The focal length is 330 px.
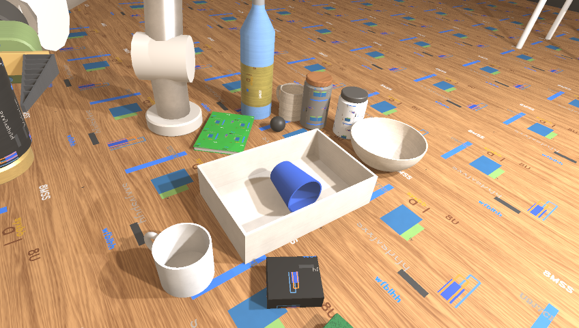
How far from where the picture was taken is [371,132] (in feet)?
2.834

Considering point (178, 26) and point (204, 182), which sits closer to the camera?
point (204, 182)

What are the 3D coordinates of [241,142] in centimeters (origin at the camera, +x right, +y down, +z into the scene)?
(-12.1, -5.4, 81.8)

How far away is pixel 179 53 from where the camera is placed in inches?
28.48

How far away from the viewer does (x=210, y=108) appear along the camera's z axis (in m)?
0.959

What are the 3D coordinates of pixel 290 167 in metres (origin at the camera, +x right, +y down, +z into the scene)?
(0.002, 0.006, 0.656)

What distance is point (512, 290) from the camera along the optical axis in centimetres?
56.3

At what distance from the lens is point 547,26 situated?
2.139 meters

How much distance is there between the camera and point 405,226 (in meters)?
0.658

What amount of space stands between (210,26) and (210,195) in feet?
3.923

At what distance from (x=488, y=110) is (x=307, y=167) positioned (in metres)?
0.732

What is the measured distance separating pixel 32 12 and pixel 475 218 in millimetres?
831

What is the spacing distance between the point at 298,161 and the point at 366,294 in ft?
1.160

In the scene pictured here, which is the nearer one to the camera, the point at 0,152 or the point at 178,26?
the point at 0,152

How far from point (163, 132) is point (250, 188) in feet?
0.956

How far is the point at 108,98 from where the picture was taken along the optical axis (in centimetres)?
95.6

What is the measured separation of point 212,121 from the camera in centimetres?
88.1

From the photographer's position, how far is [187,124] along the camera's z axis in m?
0.826

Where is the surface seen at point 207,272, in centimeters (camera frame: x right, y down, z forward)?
(-12.7, 16.7, 50.1)

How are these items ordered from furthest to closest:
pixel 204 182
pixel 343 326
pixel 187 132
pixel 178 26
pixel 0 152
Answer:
pixel 187 132 > pixel 178 26 > pixel 204 182 > pixel 343 326 > pixel 0 152

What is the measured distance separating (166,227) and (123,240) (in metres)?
0.072

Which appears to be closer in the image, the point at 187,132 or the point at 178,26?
the point at 178,26

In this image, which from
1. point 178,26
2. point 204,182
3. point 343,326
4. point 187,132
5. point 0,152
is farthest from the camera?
point 187,132
